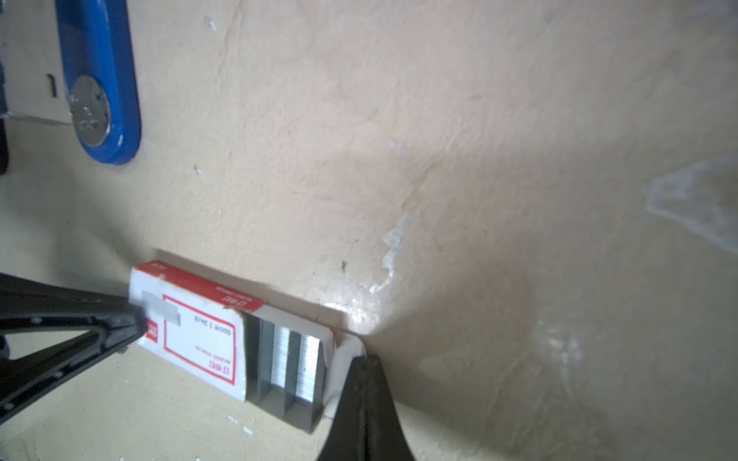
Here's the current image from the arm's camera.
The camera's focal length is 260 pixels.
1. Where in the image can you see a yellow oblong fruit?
Not in the image.
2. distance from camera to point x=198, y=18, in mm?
100 millimeters.
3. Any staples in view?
Yes.
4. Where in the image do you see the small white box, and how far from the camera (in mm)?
x=200, y=339, 110 millimeters
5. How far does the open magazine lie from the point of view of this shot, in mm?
Open magazine not found.
